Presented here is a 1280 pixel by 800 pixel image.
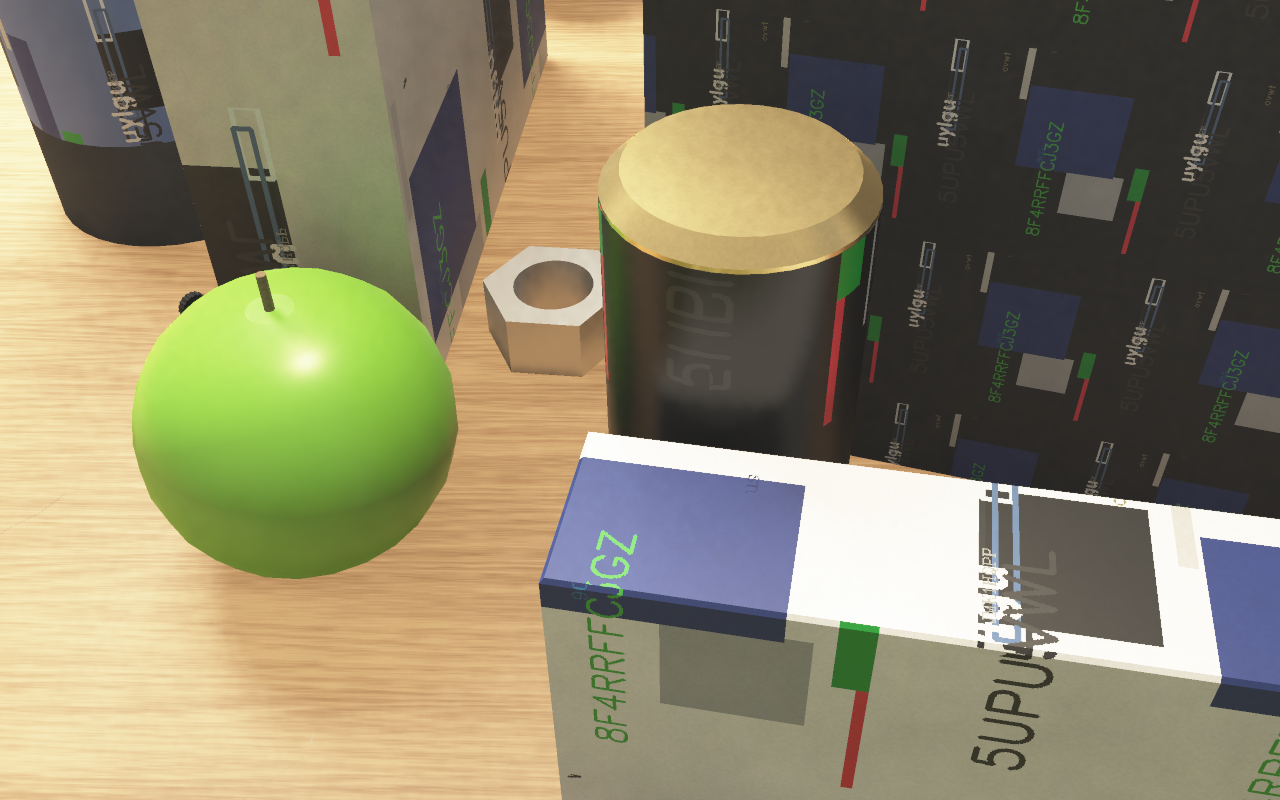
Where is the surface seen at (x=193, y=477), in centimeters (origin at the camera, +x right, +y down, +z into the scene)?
(-10.2, 1.8, 29.8)

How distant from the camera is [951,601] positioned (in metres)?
0.219

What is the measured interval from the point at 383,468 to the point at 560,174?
0.679 ft

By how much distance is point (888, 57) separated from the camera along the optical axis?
28.9 cm

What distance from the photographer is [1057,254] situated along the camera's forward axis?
0.308 metres

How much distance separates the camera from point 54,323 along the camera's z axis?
0.423 m

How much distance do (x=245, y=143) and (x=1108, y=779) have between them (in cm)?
25.4

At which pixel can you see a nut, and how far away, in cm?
(544, 330), 38.8 cm

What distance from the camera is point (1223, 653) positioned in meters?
0.210

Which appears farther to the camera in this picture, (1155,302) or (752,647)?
(1155,302)

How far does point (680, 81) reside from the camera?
1.012ft

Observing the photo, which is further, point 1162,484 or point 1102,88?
point 1162,484

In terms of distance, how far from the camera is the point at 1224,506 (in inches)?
13.50

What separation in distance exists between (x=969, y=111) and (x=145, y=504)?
24.3 cm

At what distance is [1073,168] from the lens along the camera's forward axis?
0.960 ft

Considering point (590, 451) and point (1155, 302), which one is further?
point (1155, 302)

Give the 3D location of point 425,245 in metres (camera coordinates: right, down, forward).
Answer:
(-0.061, -0.044, 0.373)

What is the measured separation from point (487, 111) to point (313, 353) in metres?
0.168
